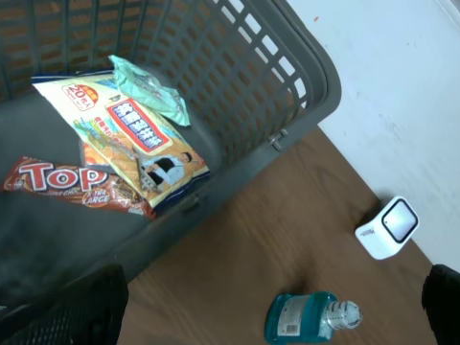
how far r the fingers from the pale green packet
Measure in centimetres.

42.6

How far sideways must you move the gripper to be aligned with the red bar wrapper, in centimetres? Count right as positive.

-23.8

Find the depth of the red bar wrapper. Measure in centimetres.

39.9

